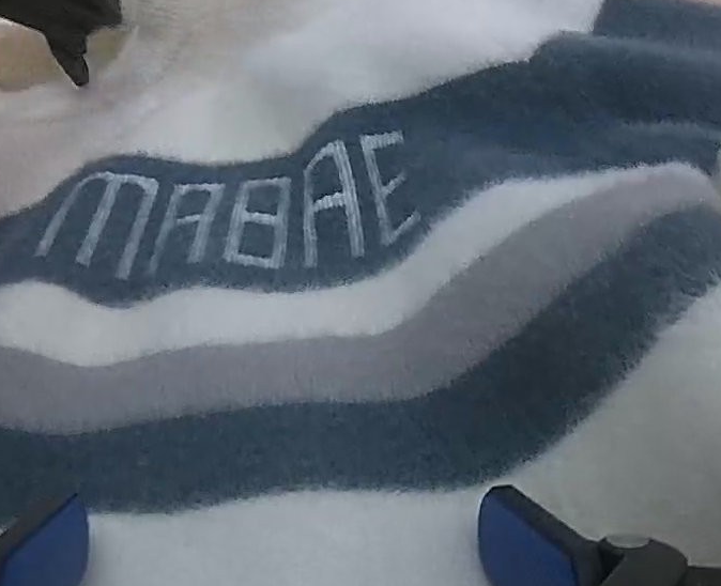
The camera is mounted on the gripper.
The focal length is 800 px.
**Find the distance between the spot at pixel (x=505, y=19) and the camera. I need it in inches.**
Around 12.1 in.

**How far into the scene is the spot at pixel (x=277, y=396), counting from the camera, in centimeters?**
It's roughly 19.6 cm from the lens.

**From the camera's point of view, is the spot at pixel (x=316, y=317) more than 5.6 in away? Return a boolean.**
True

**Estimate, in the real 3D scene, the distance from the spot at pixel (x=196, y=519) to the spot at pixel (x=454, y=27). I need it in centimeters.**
Straight line: 22.7 cm.

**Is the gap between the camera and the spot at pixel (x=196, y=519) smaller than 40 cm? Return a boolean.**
True

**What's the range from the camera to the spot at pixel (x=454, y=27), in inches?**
Around 12.2 in.

